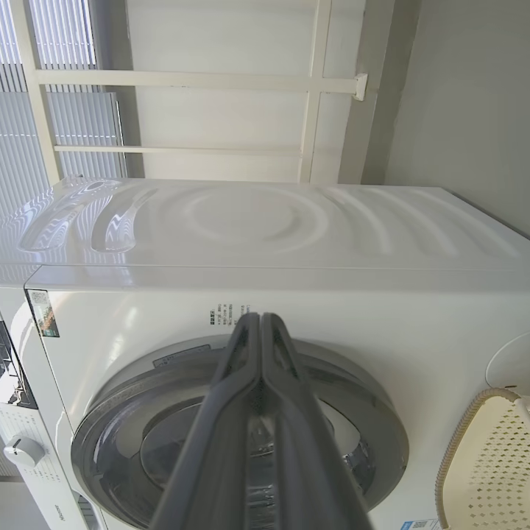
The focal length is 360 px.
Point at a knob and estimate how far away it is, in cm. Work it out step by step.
Location: (25, 451)
Edge pixels: (11, 439), (36, 464)
Size in the image = √((36 − 11)² + (464 − 439)²) = 35 px
Physical size ≈ 4.3 cm
Distance from the camera = focal length × physical size ÷ size in the image = 360 × 4.3 ÷ 35 = 44.2 cm
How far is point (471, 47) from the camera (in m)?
0.69
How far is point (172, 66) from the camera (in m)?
0.92
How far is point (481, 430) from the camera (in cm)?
48.8
